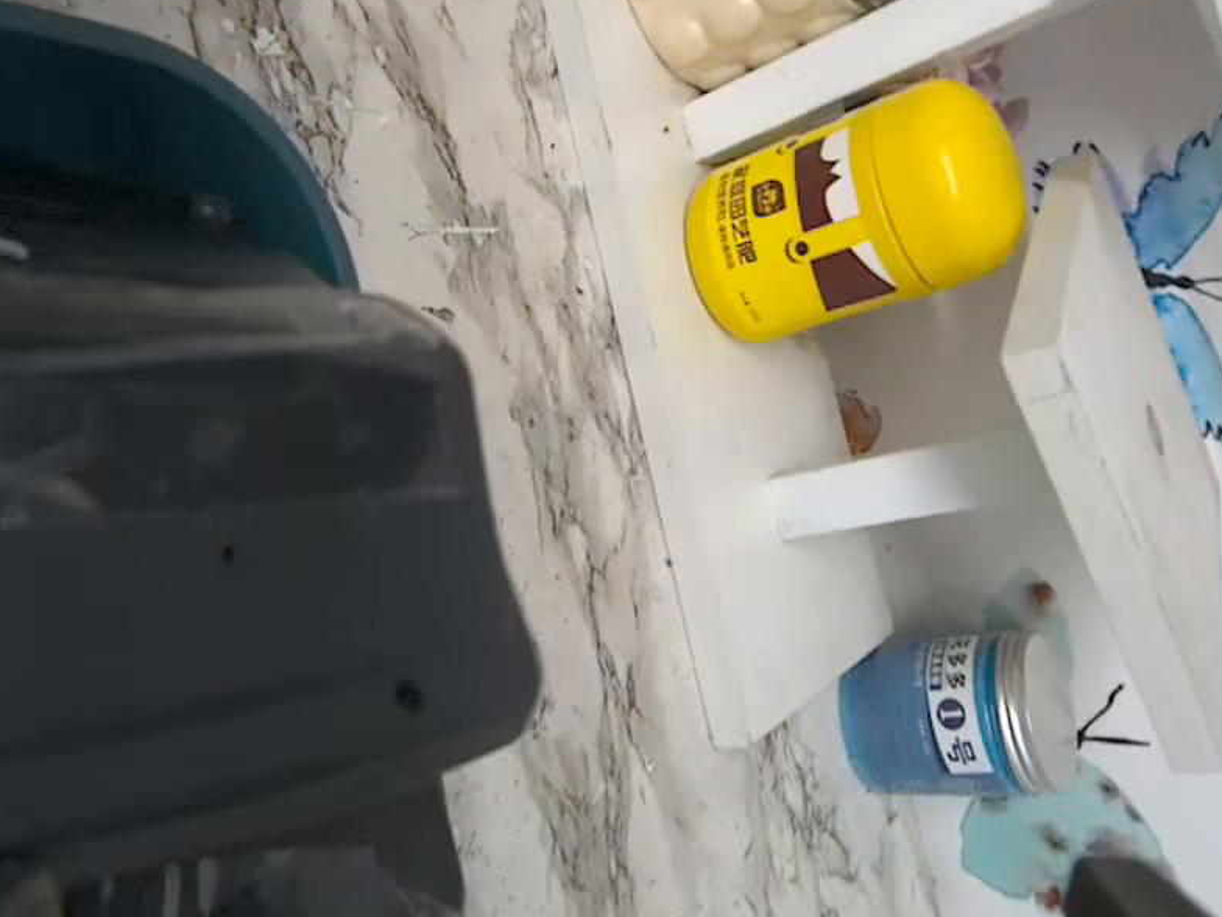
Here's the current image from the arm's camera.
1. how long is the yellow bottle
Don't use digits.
five inches
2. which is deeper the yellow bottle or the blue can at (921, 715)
the blue can
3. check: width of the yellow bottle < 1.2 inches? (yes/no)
no
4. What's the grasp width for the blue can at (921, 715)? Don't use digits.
three inches
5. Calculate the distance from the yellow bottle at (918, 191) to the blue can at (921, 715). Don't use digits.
nine inches
